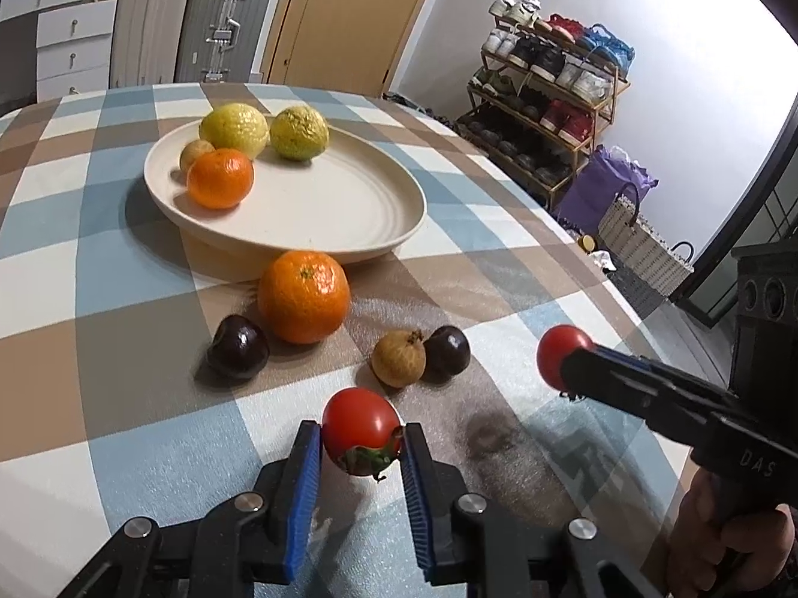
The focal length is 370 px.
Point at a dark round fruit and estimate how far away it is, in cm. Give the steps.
Position in the image: (448, 352)
Opposite edges: (435, 329), (458, 374)
Span in pixels = √((458 − 435)² + (374 − 329)²) = 51 px
True span ≈ 2.5 cm
Distance = focal length × true span ÷ span in pixels = 370 × 2.5 ÷ 51 = 18.1 cm
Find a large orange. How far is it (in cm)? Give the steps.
Position in the image: (304, 304)
Opposite edges: (257, 298), (351, 298)
Span in pixels = 351 − 257 = 94 px
True span ≈ 4.1 cm
Distance = focal length × true span ÷ span in pixels = 370 × 4.1 ÷ 94 = 16.1 cm
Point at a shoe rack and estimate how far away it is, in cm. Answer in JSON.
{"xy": [544, 99], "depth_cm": 127.6}
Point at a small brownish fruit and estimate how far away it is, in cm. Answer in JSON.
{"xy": [195, 154], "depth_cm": 20.6}
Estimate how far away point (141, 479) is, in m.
0.111
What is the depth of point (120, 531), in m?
0.064
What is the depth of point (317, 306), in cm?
15.1
